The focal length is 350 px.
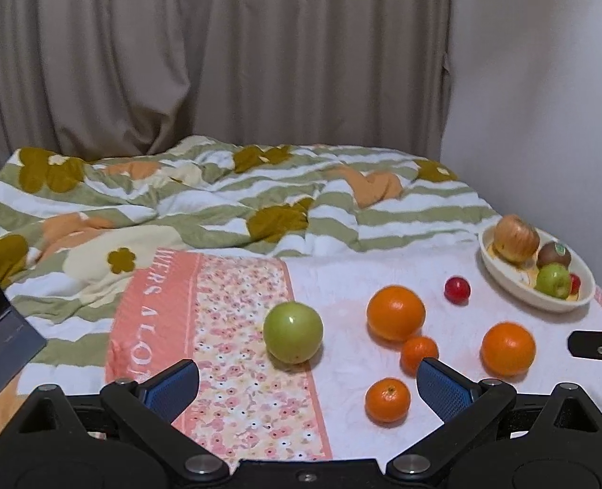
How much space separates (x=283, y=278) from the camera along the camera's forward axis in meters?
0.417

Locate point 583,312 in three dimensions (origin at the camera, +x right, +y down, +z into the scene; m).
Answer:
(0.399, 0.084, 0.375)

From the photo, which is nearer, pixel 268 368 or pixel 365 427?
pixel 365 427

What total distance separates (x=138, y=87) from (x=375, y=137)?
1066 millimetres

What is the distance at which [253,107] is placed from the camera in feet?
4.650

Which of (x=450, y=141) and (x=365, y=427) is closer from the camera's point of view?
(x=365, y=427)

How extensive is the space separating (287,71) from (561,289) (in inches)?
51.84

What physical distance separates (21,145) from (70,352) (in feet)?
3.785

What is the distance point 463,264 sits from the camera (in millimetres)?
457

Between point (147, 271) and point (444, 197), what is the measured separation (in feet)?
3.017

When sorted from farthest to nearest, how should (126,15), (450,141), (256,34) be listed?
(450,141) → (256,34) → (126,15)

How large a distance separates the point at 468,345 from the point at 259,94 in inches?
52.37

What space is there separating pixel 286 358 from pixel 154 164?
99.0 cm

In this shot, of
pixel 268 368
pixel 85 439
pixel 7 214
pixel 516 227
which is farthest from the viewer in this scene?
pixel 7 214

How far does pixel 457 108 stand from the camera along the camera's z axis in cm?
133.8

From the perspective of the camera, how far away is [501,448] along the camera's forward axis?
5.6cm

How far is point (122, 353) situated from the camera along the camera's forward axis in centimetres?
29.3

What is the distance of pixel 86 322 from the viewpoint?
1.913 feet

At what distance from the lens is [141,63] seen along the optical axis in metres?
1.079

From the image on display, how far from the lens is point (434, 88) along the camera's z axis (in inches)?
54.27

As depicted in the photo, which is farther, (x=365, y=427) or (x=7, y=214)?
(x=7, y=214)

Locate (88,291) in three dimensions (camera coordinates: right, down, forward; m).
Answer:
(-0.445, 0.087, 0.639)

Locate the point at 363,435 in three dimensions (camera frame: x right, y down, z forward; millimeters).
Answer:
(50, 152, 251)
